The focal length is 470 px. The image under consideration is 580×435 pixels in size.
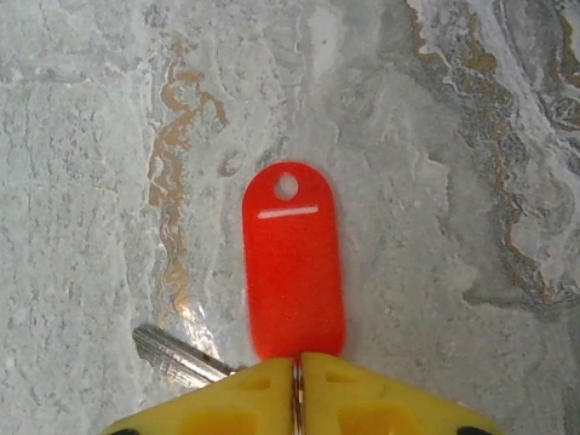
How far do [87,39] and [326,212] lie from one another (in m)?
0.086

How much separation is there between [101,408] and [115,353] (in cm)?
1.5

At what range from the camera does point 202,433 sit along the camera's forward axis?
0.241ft

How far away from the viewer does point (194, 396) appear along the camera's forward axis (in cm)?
7.5

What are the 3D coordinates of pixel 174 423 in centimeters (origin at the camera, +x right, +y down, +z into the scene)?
(-1.6, 2.9, 6.8)

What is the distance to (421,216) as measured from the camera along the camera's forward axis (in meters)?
0.104

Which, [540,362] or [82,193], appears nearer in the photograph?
[540,362]

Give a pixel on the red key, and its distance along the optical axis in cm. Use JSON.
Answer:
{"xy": [292, 261], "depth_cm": 10.8}

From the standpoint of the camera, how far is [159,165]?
0.403 feet

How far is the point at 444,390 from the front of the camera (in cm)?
10.1

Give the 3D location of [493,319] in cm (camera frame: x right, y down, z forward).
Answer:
(4.2, 2.1, 9.9)

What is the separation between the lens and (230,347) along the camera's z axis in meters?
0.115

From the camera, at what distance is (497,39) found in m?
0.102

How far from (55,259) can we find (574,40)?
138 millimetres

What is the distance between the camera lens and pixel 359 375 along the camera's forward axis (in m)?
0.081

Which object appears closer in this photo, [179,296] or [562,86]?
[562,86]

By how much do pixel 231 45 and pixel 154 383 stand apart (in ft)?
0.287
